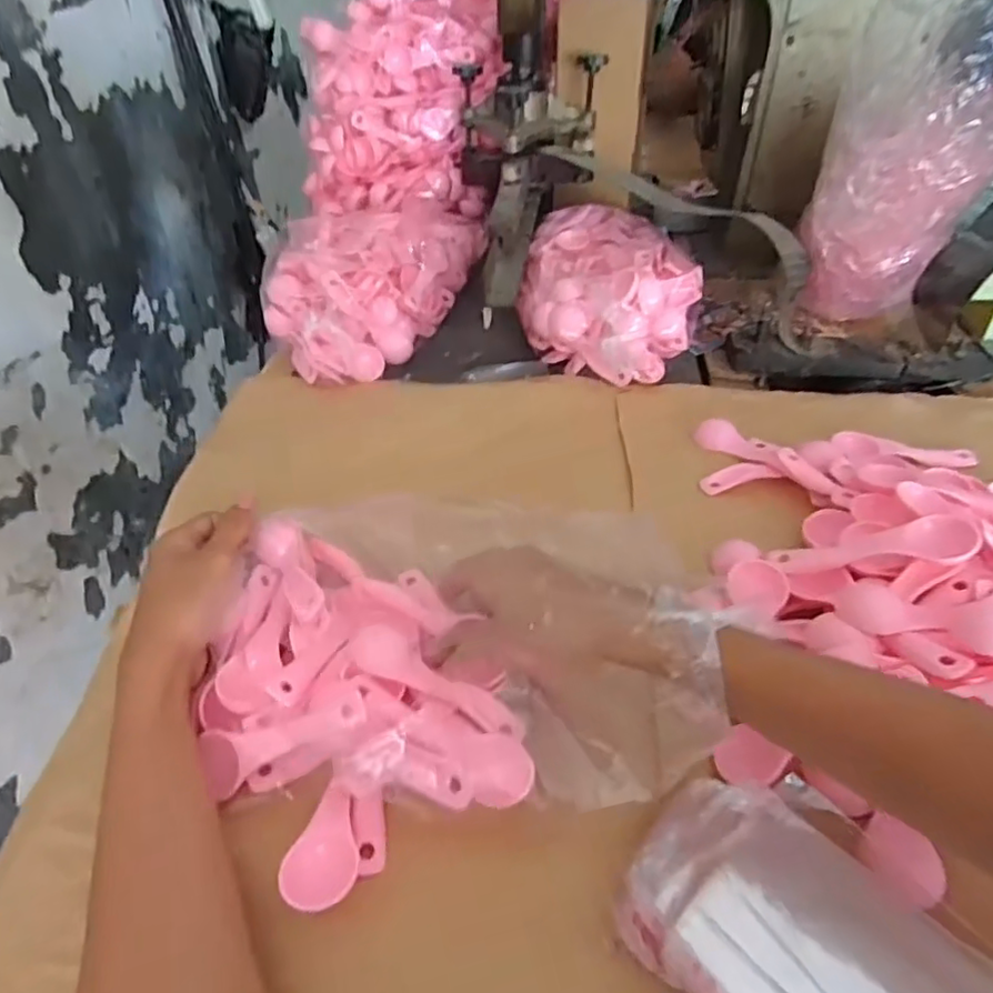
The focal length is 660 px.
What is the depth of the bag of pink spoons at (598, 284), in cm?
70.5
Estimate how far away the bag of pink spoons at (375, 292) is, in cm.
71.1
